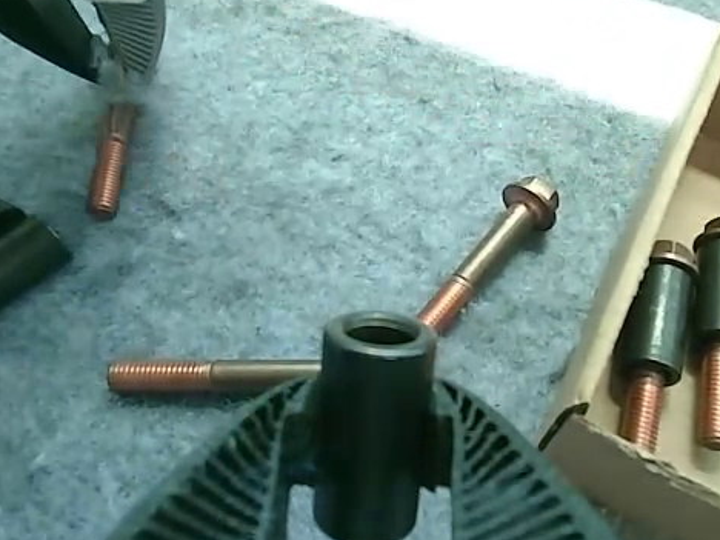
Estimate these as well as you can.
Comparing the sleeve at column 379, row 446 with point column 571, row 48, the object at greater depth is point column 571, row 48.
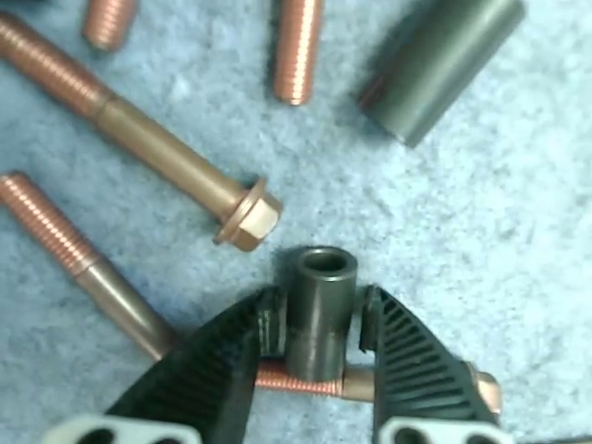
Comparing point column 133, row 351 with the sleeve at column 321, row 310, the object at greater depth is point column 133, row 351.
